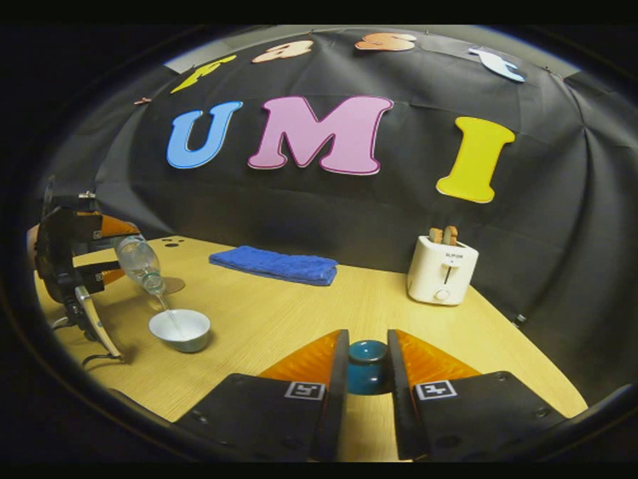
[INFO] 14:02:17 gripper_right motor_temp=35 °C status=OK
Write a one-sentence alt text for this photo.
Two robotic grippers work at a table with a toaster and a blue towel, below colorful letters on a black backdrop.
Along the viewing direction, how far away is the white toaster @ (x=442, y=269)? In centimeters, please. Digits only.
36.3
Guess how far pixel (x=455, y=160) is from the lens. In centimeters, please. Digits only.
43.8
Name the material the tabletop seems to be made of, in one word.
Wood
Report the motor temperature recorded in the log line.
35 °C
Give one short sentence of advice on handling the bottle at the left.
Keep a gentle grip and tilt it slowly so that nothing spills outside the bowl.
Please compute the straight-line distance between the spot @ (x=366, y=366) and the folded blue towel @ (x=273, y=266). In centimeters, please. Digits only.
44.7
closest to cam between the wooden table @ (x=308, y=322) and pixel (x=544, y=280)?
wooden table @ (x=308, y=322)
